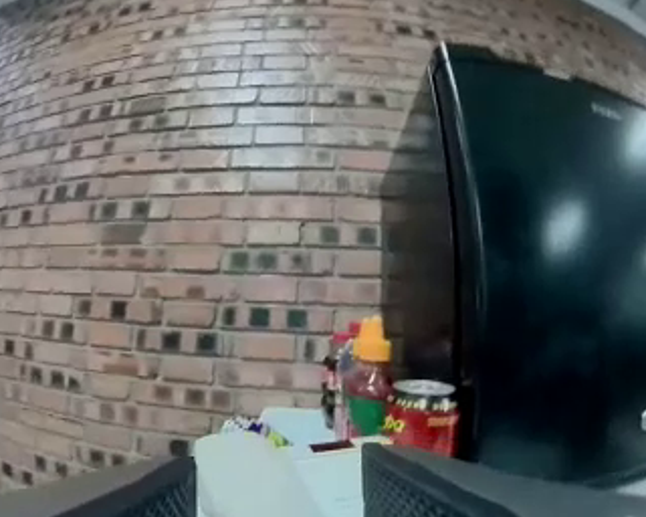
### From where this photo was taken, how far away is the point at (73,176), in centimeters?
65.8 centimeters.

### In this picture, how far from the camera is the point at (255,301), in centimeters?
62.1 centimeters.

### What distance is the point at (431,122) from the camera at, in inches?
14.2 inches.

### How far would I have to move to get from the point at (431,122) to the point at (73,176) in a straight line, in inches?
33.1 inches.

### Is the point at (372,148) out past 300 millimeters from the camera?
Yep.

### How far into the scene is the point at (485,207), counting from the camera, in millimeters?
273 millimeters.

